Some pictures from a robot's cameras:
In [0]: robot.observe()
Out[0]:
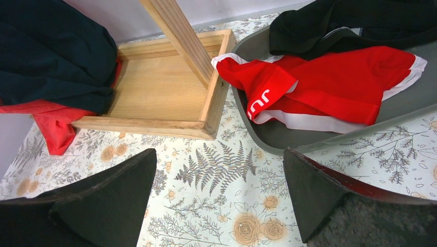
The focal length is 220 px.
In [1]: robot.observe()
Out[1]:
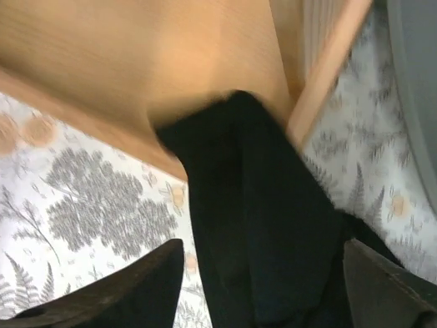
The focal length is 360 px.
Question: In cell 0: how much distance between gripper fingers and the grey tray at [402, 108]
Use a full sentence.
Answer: The grey tray at [402, 108] is located 33.1 centimetres from the end effector's fingertips.

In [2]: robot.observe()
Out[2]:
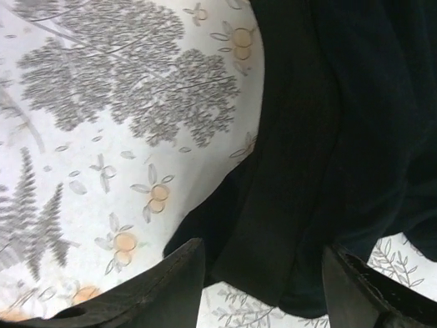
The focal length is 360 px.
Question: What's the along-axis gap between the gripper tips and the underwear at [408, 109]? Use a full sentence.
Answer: Looking down the gripper's axis, the fingertips are behind the underwear at [408, 109] by 6.4 centimetres.

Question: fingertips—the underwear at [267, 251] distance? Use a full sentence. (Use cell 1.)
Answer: From the end effector fingertips to the underwear at [267, 251] it is 10.1 centimetres.

